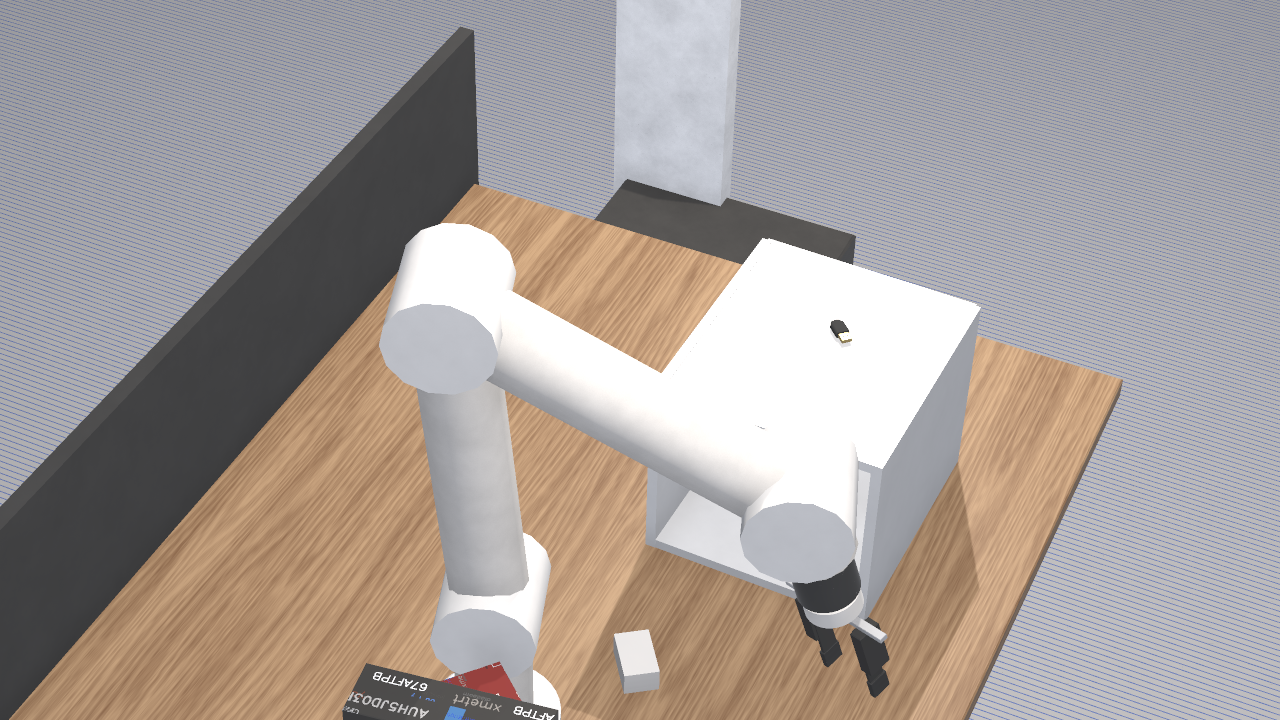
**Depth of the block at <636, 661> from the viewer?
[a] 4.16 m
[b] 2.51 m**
b

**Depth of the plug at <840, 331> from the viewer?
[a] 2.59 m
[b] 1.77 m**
a

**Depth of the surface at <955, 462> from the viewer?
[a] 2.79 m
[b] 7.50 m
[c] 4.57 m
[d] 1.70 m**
a

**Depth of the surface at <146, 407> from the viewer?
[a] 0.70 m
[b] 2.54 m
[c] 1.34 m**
b

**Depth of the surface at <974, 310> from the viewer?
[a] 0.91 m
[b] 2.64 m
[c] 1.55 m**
b

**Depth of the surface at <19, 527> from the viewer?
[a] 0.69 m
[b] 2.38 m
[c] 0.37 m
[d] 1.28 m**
b

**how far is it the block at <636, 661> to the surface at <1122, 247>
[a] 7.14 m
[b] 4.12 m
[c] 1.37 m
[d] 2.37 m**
d

